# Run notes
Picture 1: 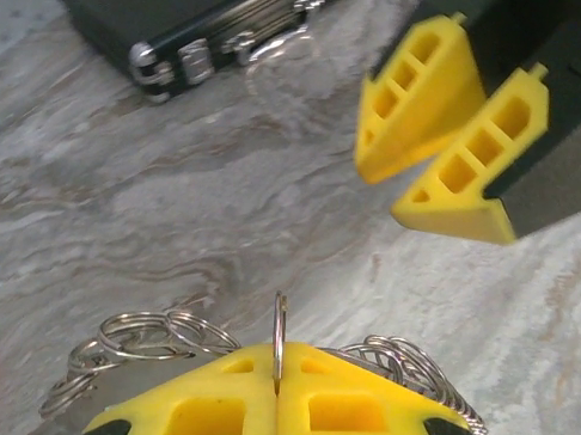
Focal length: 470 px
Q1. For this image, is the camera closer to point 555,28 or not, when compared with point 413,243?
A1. yes

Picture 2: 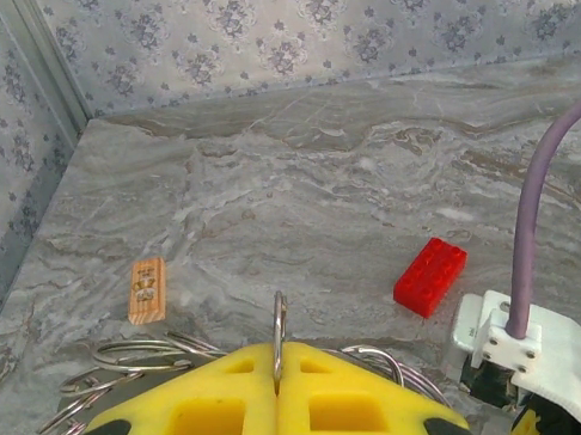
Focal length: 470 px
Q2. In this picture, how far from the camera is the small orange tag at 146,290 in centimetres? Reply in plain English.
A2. That's 41.4 cm.

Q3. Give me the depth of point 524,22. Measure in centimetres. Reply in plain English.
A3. Around 60.7 cm.

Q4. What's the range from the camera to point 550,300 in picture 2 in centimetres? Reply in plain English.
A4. Maybe 37.7 cm.

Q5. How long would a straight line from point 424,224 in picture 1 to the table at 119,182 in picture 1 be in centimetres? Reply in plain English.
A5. roughly 31.5 cm

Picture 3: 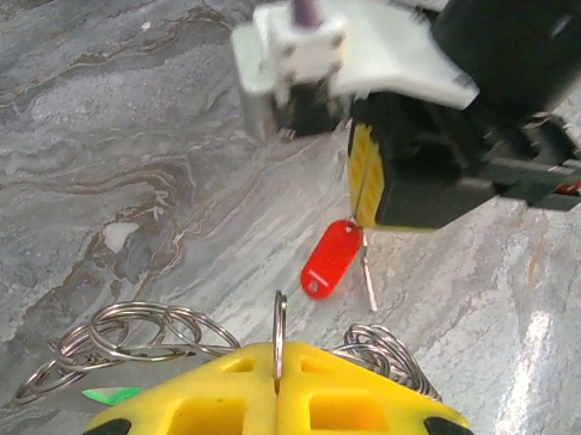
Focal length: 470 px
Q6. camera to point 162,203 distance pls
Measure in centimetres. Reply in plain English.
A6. The depth is 29.3 cm.

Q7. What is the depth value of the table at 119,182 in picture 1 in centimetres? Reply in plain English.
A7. Somewhere near 40.5 cm.

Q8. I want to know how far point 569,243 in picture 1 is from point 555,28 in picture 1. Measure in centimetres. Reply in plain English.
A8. ~24.2 cm

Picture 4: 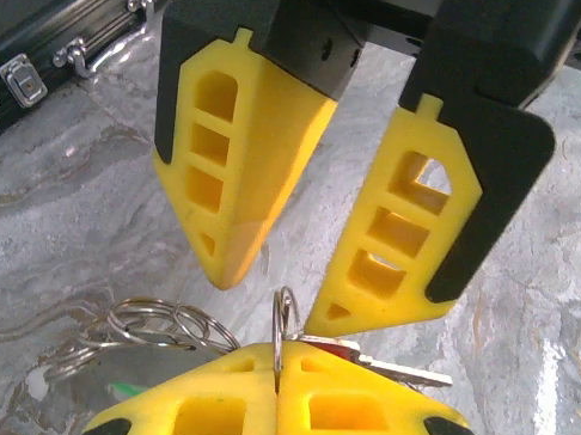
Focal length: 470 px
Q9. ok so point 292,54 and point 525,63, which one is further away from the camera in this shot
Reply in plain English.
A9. Farther: point 292,54

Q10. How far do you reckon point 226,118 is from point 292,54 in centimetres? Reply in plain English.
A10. Looks like 2.0 cm.

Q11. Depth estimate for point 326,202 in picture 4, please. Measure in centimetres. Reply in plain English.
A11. 32.7 cm from the camera.

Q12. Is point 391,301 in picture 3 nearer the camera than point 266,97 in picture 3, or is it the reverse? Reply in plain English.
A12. That's point 266,97 in picture 3.

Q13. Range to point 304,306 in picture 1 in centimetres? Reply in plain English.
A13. Looks like 33.1 cm.

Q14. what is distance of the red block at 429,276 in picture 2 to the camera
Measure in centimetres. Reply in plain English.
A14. Approximately 38.0 cm.

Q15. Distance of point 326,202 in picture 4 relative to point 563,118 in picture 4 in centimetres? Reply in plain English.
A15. About 19.5 cm, straight-line.

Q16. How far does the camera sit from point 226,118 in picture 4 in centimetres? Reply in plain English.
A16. I'd say 10.6 cm.

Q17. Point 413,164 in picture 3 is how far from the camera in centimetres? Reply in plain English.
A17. The camera is 19.0 cm from point 413,164 in picture 3.

